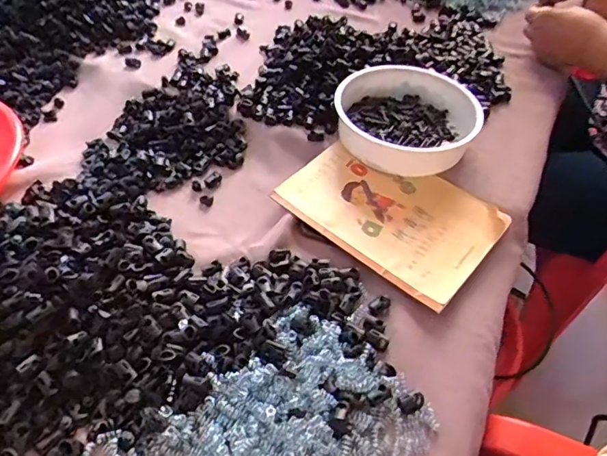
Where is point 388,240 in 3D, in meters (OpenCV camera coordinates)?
(0.086, 0.013, 0.496)

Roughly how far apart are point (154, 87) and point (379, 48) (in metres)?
0.303

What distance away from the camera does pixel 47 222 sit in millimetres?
449

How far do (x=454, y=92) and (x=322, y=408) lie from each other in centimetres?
41.2

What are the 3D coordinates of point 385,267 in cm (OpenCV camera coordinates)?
(7.9, 3.8, 47.1)

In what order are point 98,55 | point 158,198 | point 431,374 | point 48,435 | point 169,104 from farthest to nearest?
point 98,55 → point 169,104 → point 158,198 → point 431,374 → point 48,435

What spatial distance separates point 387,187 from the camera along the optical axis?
537 mm

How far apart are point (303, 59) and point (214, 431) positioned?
46.4cm

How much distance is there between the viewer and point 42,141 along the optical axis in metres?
0.592

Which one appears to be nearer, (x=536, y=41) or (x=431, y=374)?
(x=431, y=374)

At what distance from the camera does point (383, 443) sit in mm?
370

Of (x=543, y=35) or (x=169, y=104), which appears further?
(x=543, y=35)

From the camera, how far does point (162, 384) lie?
37.8 cm

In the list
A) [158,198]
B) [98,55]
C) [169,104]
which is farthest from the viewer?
[98,55]

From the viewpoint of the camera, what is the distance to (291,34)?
70.2cm

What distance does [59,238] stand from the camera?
439mm

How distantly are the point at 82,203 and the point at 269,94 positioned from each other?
0.265 m

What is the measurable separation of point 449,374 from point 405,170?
22.2cm

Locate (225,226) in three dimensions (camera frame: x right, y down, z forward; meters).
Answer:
(-0.082, -0.002, 0.516)

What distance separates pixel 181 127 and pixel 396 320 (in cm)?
33.4

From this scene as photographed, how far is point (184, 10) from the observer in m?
0.770

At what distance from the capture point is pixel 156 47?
0.688 meters

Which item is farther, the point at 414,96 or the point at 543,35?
the point at 543,35
